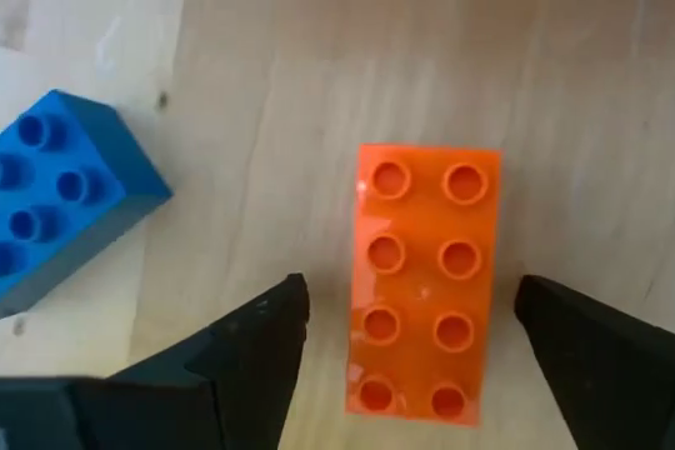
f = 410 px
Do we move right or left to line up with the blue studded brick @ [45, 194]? left
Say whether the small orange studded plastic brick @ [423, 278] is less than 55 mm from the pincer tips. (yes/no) Yes.
